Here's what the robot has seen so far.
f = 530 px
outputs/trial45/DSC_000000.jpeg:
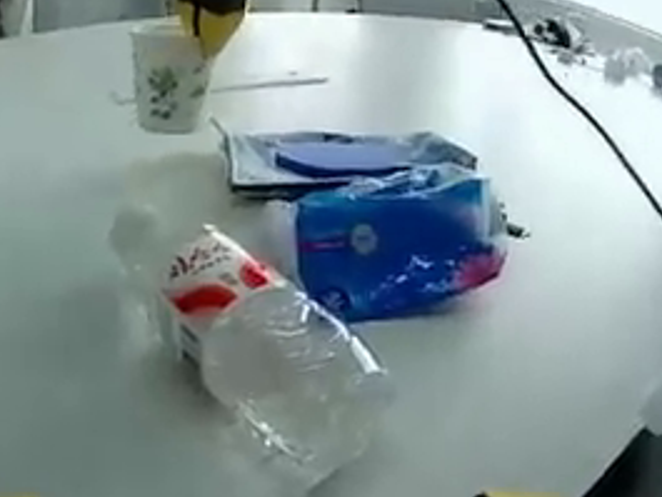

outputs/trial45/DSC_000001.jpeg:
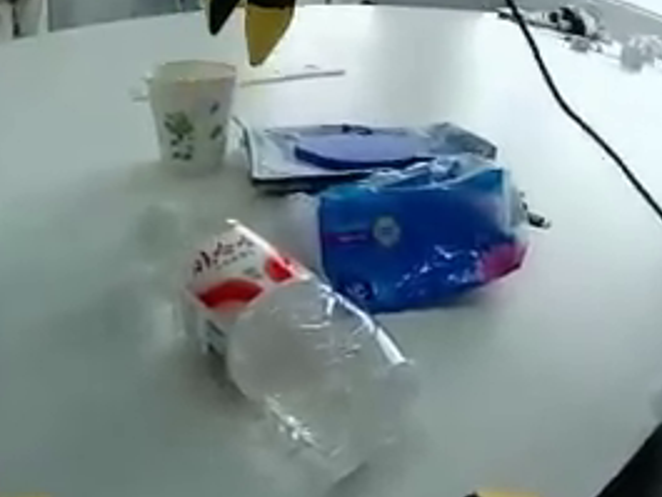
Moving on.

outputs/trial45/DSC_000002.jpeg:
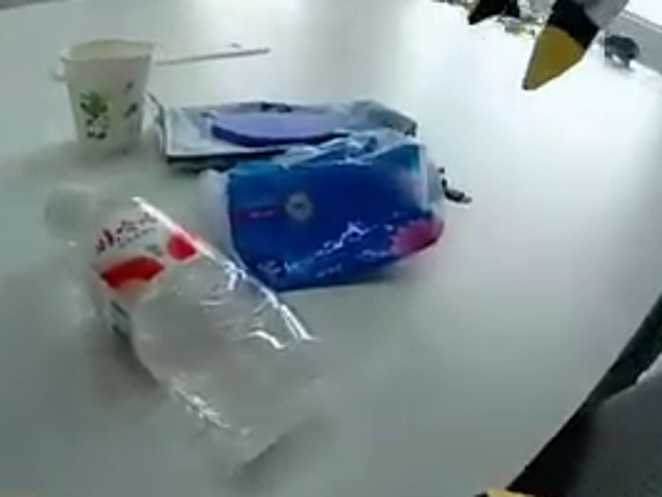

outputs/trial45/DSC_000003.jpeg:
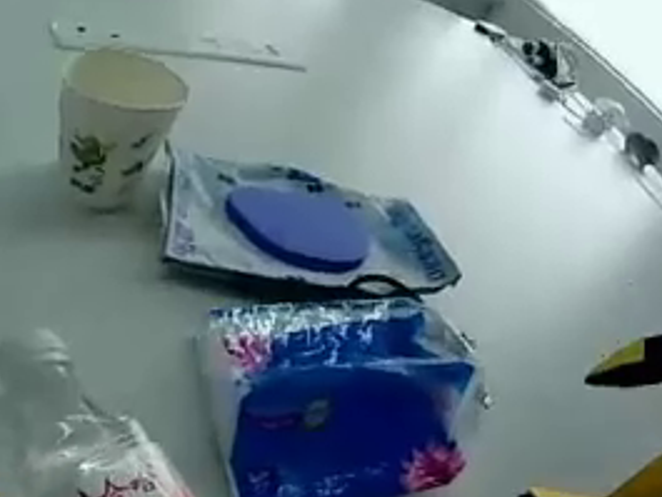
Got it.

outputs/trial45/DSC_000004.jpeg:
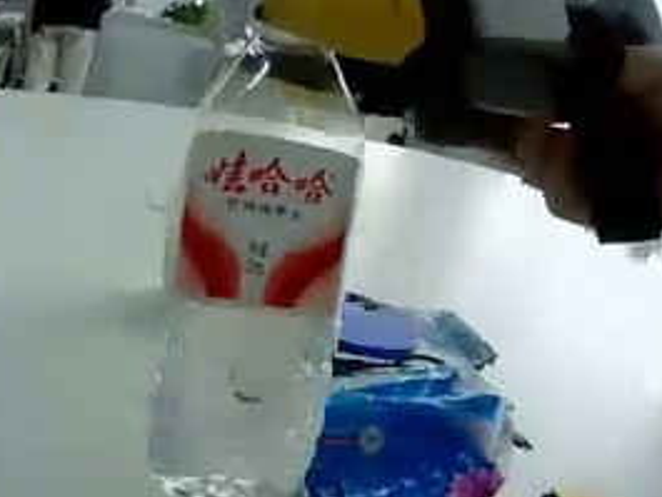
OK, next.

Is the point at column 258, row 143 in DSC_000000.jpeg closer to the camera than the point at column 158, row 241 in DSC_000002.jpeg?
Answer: no
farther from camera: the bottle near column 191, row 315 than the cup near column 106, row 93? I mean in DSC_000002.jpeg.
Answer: no
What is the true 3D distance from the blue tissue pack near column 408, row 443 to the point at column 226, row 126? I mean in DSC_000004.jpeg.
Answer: 22.9 cm
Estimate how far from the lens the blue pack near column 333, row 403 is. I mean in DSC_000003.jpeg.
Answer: 24.4 cm
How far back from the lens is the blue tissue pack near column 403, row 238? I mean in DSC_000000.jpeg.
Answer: 32.2 cm
